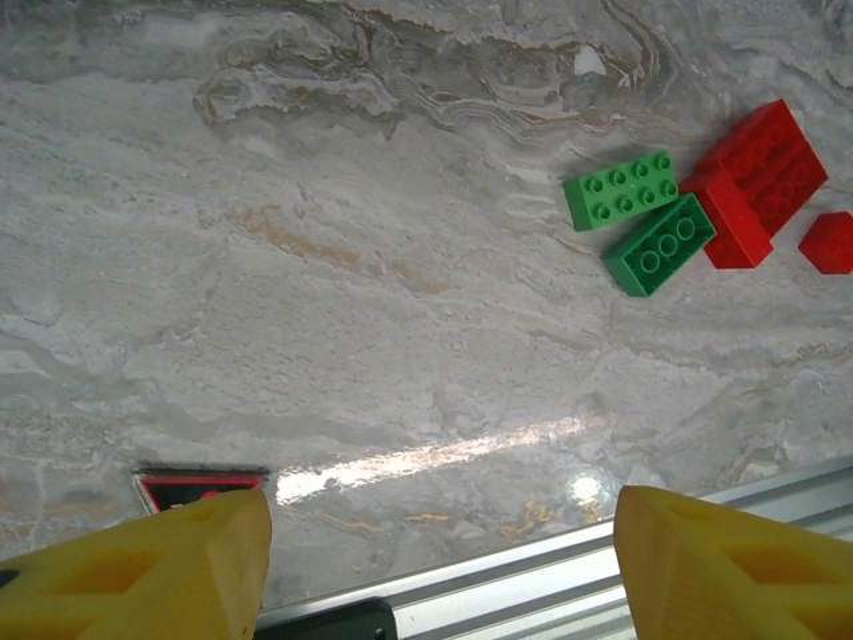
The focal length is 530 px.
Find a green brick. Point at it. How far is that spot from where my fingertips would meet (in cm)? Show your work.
Where the fingertips would meet: pixel (440, 517), depth ≈ 9.3 cm
Green brick: pixel (608, 196), depth ≈ 30.5 cm
Forward = object depth - fingertip depth = 30.5 - 9.3 = 21.2 cm
Right of the fingertips ≈ 10.1 cm
Down from the fingertips ≈ -10.8 cm
Total distance = √(forward² + right² + down²) = √(21.2² + 10.1² + (-10.8)²) = 25.8 cm
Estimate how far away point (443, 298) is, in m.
0.304
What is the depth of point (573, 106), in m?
0.316
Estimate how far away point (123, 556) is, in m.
0.071
